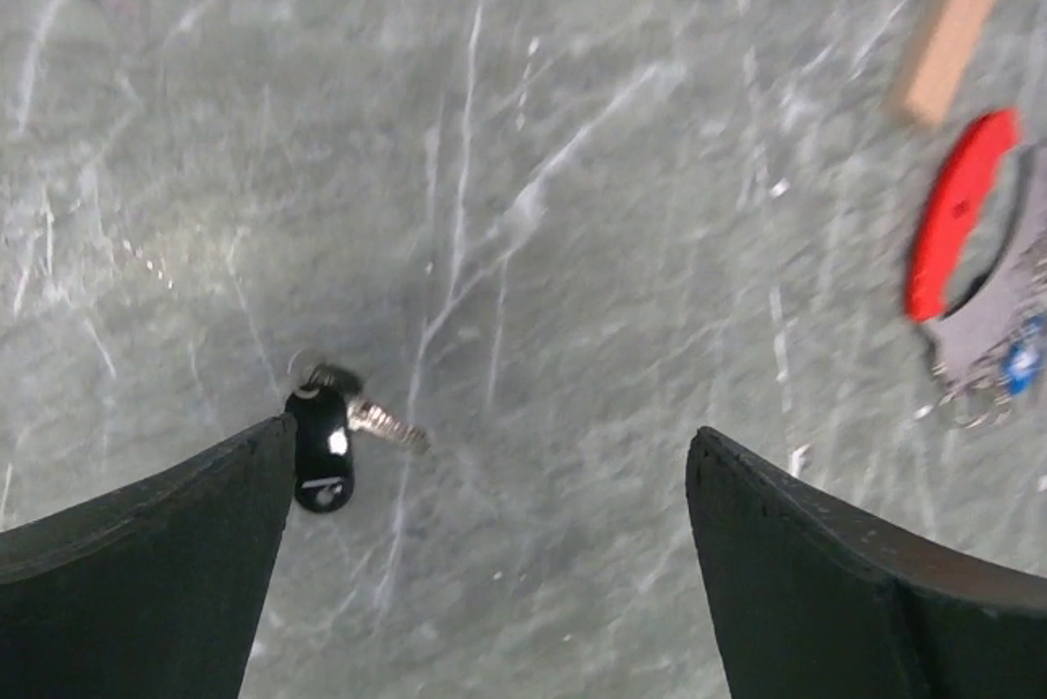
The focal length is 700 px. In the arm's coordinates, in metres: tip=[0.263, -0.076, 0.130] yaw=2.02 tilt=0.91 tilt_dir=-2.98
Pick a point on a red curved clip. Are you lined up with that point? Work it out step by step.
Red curved clip: at (966, 179)
Going straight down, the gripper lands at: (391, 388)
Error right in the picture ~ 0.275 m
Error up in the picture ~ 0.100 m
Picture right, in the arm's axes = (cos(yaw), sin(yaw)) = (cos(2.02), sin(2.02)) = (-0.434, 0.901)
Picture up, in the arm's axes = (-sin(yaw), cos(yaw)) = (-0.901, -0.434)
Move = error right * picture right + error up * picture up = 0.275 * (-0.434, 0.901) + 0.100 * (-0.901, -0.434) = (-0.209, 0.204) m
Target = tip + move = (0.263, -0.076) + (-0.209, 0.204) = (0.054, 0.128) m
Distance to move = sqrt((-0.209)**2 + 0.204**2) = 0.292 m
Lined up (within 0.02 m)? 0.292 >= 0.02, so no
